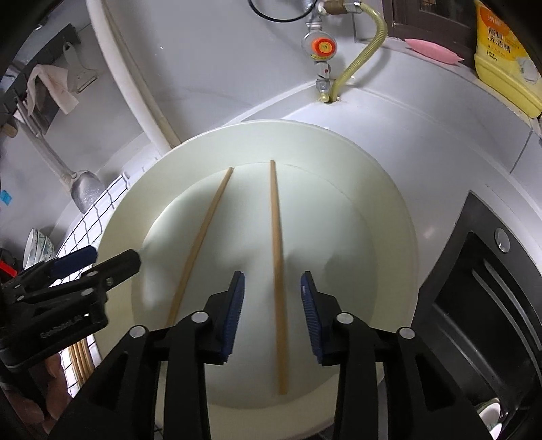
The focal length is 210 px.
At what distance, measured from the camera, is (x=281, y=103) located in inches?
12.41

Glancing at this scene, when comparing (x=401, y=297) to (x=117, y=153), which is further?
(x=117, y=153)

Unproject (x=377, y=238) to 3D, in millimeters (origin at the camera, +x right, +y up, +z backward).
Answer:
(89, -7, -161)

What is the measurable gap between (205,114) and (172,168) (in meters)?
0.104

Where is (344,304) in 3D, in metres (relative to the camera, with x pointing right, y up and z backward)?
(0.057, -0.058, -0.150)

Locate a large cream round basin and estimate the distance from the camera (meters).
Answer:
[396,209], 0.129 meters

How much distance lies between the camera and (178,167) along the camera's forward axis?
0.750ft

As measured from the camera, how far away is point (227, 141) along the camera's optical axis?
0.224 meters

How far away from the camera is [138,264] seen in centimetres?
13.3

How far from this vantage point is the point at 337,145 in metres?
0.174

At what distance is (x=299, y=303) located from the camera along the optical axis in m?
0.158

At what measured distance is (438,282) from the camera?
0.156m

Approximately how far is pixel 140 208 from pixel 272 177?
16.5 cm

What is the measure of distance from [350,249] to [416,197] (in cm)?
12.9

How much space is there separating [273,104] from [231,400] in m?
0.398

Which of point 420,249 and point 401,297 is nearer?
point 401,297

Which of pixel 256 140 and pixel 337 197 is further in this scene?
pixel 256 140

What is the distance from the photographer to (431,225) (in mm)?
187

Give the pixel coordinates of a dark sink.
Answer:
(491, 291)
